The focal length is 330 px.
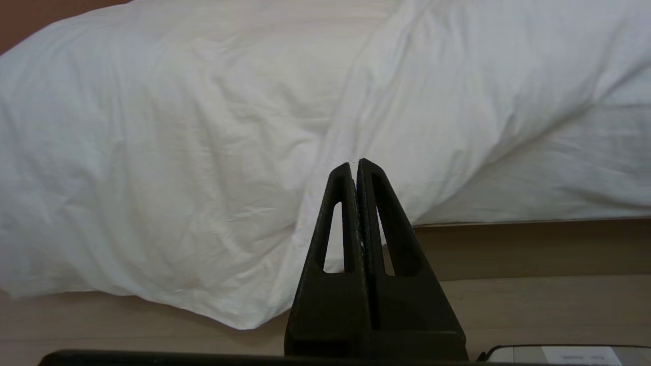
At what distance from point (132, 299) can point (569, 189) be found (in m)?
0.984

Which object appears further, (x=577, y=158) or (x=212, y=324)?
(x=212, y=324)

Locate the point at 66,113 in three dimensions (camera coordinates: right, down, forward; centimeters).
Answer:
(-39.8, -10.7, 50.8)

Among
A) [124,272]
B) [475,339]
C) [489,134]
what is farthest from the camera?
[475,339]

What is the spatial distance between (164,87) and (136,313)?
24.22 inches

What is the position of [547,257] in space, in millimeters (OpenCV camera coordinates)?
(528, 177, 782)

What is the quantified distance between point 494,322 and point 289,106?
0.704 m

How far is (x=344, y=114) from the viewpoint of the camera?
1.533 ft

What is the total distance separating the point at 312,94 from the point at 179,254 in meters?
0.335

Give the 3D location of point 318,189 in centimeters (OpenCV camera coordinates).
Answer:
(-1.0, 0.9, 46.6)

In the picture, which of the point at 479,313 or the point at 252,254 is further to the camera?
the point at 479,313

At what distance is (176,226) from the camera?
527 millimetres

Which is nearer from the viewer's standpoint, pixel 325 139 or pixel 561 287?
pixel 325 139

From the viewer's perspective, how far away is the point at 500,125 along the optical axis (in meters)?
0.424

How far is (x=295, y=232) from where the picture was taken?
47.2 cm

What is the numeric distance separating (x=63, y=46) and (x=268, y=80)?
0.369m

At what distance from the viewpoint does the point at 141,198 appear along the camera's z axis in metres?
0.522

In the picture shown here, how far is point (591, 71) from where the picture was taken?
436mm

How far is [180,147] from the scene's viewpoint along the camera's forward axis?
0.495 m

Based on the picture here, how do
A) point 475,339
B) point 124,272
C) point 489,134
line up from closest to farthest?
point 489,134
point 124,272
point 475,339

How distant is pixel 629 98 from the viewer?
46.6cm

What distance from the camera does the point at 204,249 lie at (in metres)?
0.531

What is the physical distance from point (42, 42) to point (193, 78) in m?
0.315
